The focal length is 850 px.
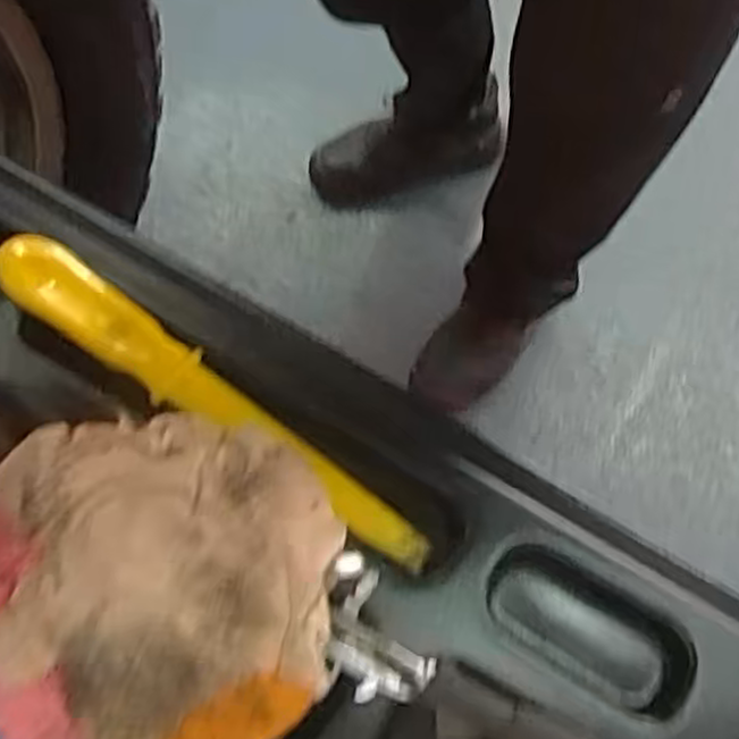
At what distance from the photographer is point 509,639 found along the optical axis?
0.40m

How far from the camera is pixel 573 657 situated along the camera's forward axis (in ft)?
1.31

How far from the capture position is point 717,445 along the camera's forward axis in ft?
3.70

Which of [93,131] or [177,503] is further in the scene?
[93,131]

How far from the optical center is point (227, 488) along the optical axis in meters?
0.39

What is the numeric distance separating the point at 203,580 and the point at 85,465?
0.239ft

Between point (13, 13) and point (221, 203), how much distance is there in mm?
618

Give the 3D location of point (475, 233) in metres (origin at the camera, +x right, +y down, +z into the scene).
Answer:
(0.157, -0.200, 1.240)

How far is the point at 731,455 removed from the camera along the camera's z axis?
1.12 meters

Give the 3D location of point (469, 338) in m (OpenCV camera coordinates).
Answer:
(0.130, -0.040, 1.083)

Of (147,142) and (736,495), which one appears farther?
(736,495)

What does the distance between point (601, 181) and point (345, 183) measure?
0.58 metres

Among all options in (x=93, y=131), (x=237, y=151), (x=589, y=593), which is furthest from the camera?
(x=237, y=151)

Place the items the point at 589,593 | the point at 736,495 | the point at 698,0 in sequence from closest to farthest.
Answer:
the point at 589,593
the point at 698,0
the point at 736,495

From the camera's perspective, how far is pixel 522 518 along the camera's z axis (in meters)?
0.42

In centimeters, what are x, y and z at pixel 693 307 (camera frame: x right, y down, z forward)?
(46.1, -8.9, 117.2)

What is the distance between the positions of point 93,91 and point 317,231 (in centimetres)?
52.0

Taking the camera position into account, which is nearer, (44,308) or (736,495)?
(44,308)

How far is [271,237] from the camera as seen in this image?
1304 mm

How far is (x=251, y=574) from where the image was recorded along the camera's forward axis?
37.0cm

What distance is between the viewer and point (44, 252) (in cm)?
45.3

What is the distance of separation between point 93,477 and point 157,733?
110mm

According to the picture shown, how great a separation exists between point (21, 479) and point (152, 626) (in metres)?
0.09
